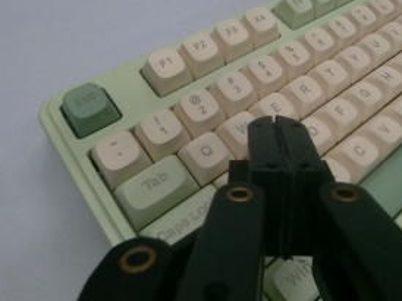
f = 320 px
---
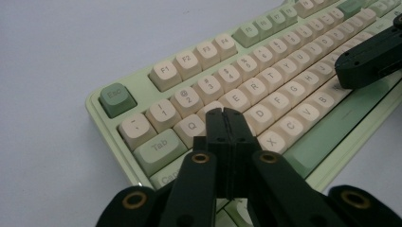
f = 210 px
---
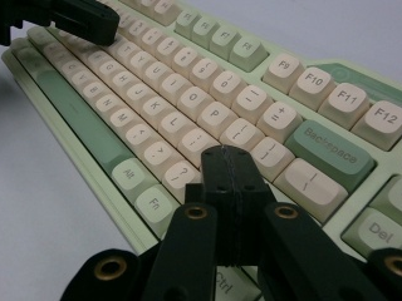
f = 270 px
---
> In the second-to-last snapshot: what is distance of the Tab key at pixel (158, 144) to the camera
5in
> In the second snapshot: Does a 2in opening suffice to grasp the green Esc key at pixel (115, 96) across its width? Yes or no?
yes
